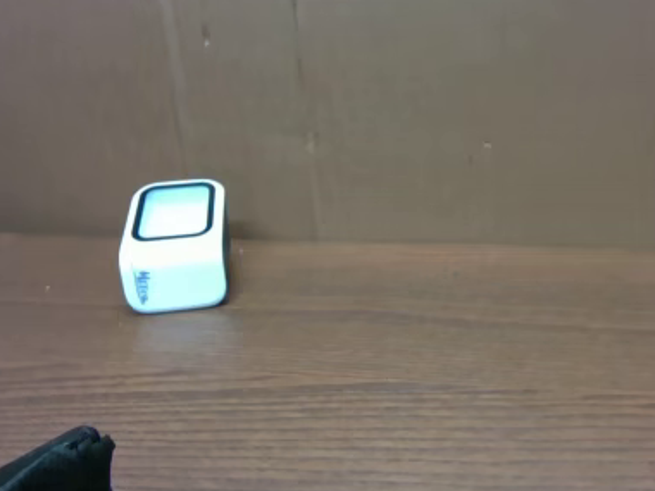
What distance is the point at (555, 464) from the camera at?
about 31.8 cm
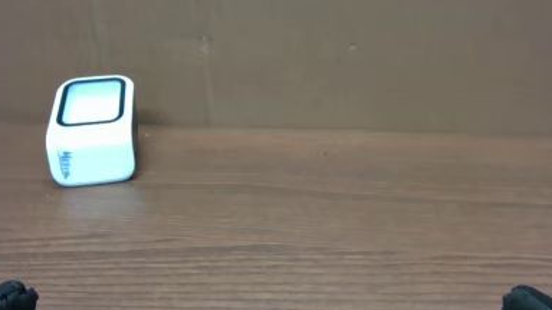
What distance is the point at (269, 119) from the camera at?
about 64.4 cm
